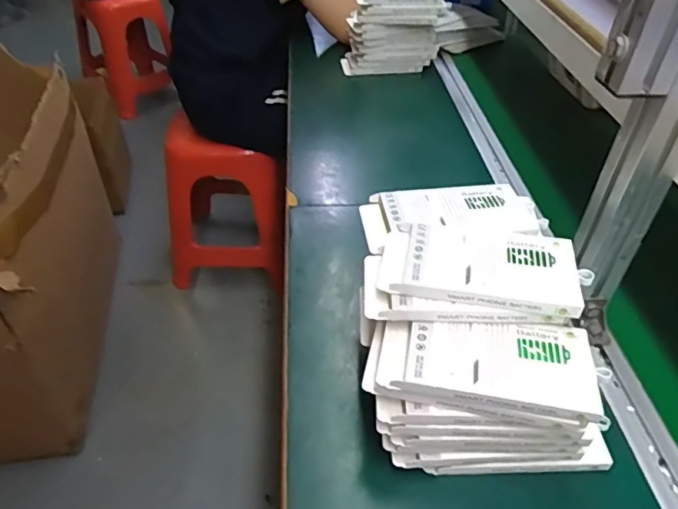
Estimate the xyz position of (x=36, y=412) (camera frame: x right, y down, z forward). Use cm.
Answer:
(-62.1, 32.4, 106.3)

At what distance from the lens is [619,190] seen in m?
0.45

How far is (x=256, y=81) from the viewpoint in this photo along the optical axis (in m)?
1.14

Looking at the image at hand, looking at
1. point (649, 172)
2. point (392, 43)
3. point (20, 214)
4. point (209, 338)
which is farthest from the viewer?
point (209, 338)

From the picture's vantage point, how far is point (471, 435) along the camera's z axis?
0.39 metres

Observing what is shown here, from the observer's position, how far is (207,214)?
1.76 metres

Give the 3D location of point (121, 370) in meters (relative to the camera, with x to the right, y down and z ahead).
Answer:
(-0.500, 0.268, 1.191)

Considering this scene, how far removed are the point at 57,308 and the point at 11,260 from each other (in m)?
0.18

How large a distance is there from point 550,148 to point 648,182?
87.1 centimetres

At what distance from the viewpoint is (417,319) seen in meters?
0.40

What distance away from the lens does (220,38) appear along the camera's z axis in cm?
105.8

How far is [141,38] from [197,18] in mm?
1358

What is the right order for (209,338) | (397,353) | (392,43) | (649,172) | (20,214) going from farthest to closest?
(209,338)
(392,43)
(20,214)
(649,172)
(397,353)

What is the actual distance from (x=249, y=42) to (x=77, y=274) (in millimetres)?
601

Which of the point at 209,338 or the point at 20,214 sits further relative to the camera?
the point at 209,338

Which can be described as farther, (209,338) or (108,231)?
(209,338)

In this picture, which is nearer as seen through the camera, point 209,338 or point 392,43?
point 392,43

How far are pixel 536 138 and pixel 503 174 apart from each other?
579mm

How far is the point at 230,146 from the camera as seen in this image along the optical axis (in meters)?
1.30

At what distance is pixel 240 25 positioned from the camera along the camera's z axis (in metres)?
1.06

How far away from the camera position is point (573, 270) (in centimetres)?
40.4

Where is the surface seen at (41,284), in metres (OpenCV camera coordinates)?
(-0.547, 0.054, 0.953)

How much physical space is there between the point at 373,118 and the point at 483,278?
0.69 meters
